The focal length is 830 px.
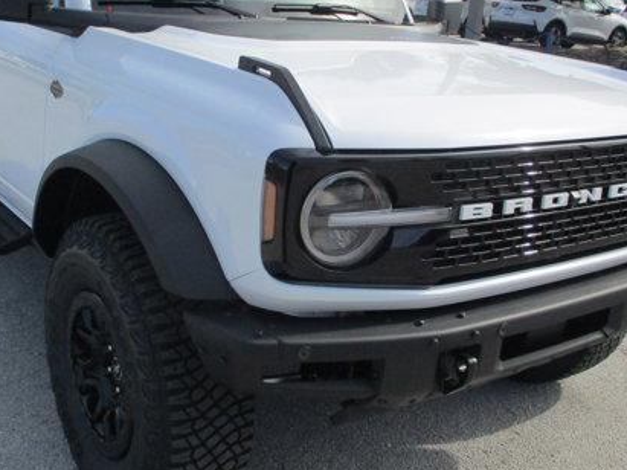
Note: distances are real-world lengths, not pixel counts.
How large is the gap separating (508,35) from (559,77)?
2117 centimetres

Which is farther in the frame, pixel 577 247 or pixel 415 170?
pixel 577 247

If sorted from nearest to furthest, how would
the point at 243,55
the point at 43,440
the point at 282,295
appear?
the point at 282,295
the point at 243,55
the point at 43,440

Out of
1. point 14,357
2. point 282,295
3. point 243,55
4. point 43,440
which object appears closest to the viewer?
point 282,295

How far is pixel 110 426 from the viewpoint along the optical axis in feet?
8.25

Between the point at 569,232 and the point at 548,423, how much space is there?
45.9 inches

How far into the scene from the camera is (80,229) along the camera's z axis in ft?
8.28

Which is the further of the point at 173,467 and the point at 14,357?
the point at 14,357

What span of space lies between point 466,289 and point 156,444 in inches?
36.4

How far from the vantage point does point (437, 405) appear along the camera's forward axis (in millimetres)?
3358

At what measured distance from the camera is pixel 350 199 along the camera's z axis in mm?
2021

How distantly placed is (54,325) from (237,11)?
1395 millimetres

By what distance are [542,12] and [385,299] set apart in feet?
71.3

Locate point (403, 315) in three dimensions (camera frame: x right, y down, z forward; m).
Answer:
(0.23, 0.20, 2.13)

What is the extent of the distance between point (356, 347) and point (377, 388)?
14 cm

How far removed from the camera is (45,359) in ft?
11.5

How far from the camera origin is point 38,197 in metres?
2.78

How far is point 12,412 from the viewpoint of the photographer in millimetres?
3073

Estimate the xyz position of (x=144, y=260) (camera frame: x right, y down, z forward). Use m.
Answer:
(-0.47, 0.07, 2.30)

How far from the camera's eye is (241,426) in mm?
2325

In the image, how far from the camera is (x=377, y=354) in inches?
79.4

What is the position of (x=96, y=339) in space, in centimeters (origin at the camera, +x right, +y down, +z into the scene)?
(-66, 32, 251)

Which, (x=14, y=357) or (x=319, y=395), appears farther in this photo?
(x=14, y=357)
